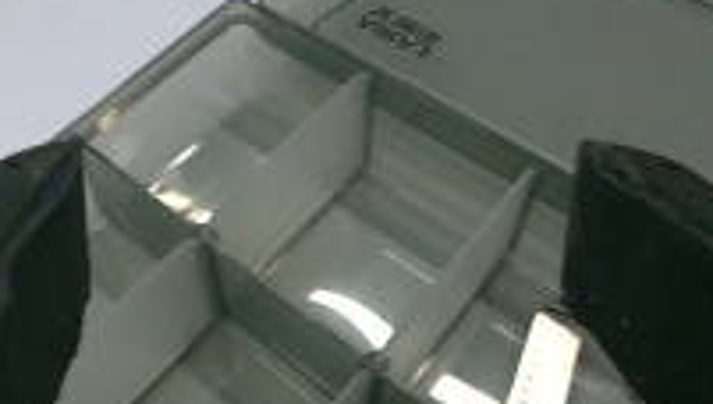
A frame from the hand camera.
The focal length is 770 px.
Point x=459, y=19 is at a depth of 25.6 cm.
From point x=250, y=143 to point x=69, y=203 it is 15.5 cm.
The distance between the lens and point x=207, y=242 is 17.1 cm.
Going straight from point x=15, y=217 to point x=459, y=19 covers 20.3 cm.
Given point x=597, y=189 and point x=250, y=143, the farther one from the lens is point x=250, y=143.
